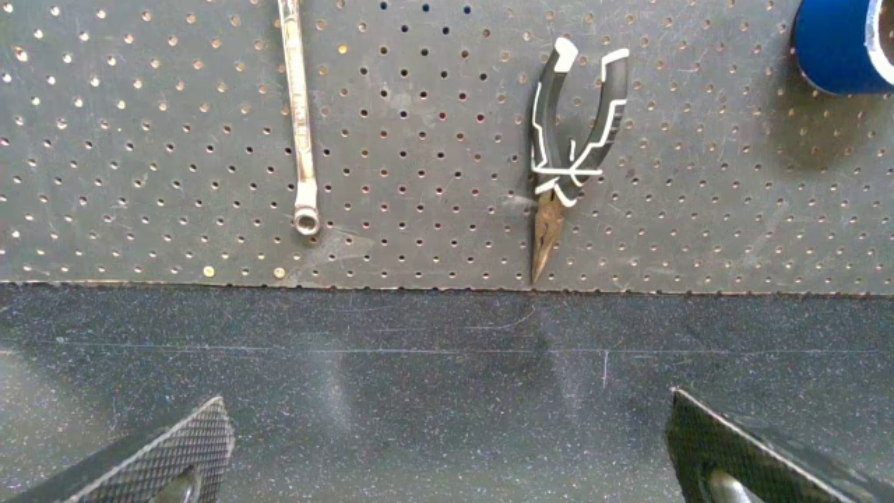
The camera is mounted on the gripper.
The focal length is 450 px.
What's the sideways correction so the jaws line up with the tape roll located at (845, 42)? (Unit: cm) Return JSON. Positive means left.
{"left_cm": -22.8}
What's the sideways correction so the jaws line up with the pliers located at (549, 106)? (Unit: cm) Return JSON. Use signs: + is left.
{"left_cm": -5.8}
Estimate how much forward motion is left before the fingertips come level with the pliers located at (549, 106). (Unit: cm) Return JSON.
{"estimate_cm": 24.1}
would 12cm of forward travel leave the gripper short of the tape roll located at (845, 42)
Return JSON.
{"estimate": true}
